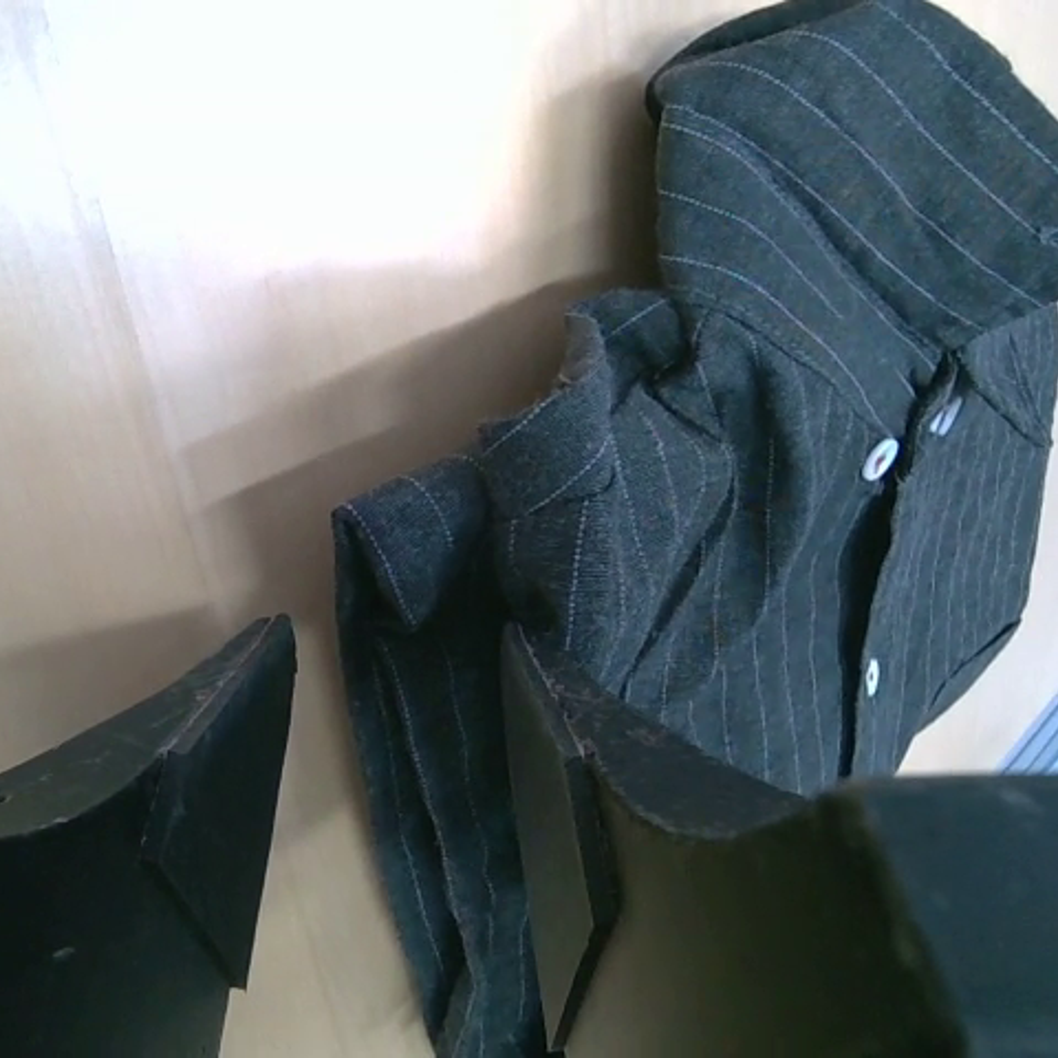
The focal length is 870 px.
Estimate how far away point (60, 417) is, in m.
0.126
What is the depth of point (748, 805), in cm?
6.9
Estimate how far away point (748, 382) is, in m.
0.169
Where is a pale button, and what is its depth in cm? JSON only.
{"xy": [887, 450], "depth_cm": 20.8}
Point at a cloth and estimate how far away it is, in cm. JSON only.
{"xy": [871, 115], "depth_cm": 16.7}
